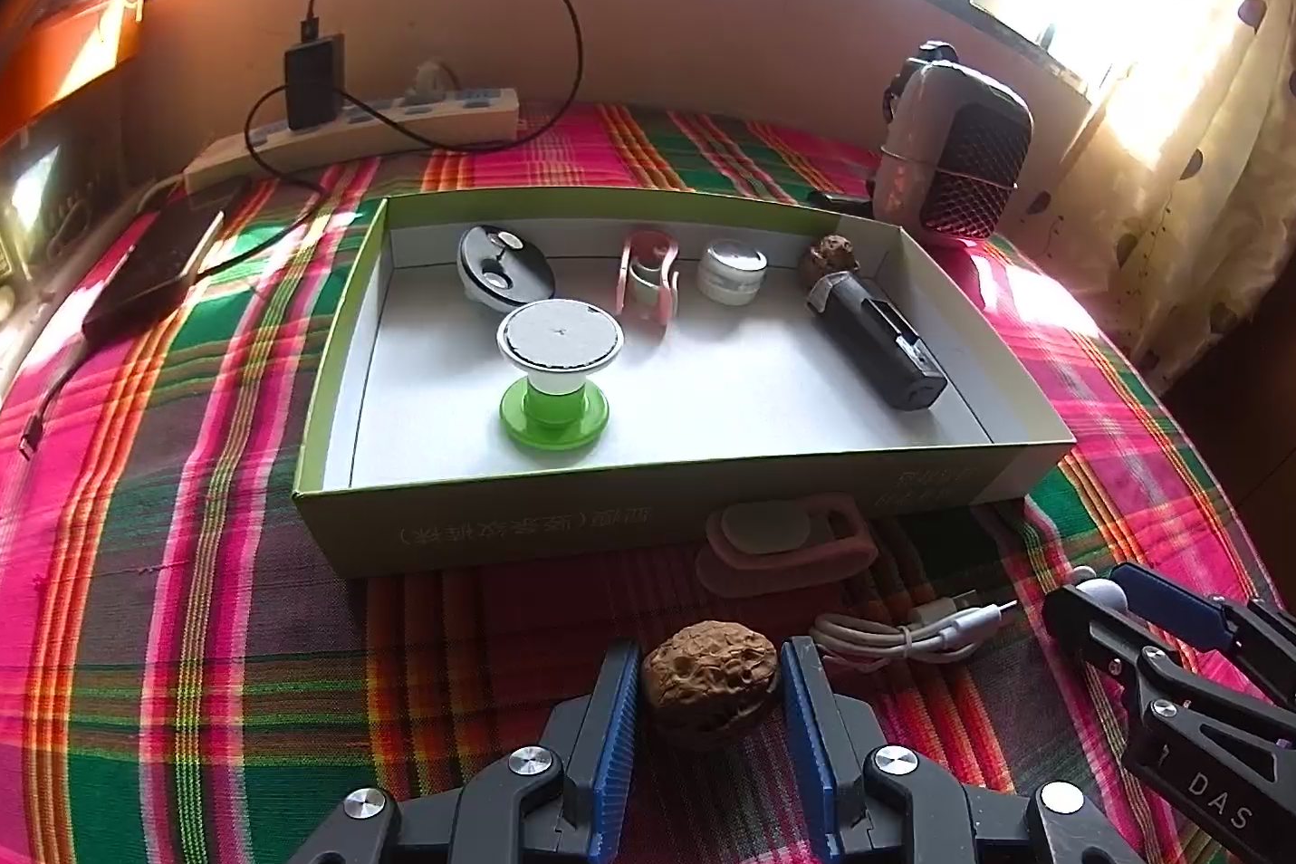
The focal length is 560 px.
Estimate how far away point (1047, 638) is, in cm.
16.4
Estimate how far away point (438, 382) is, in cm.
16.1
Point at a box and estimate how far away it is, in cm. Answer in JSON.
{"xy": [736, 401], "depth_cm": 18.8}
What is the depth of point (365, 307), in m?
0.151
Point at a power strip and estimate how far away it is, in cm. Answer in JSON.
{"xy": [470, 115], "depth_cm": 27.4}
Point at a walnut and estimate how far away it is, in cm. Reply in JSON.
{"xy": [711, 679], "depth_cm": 10.4}
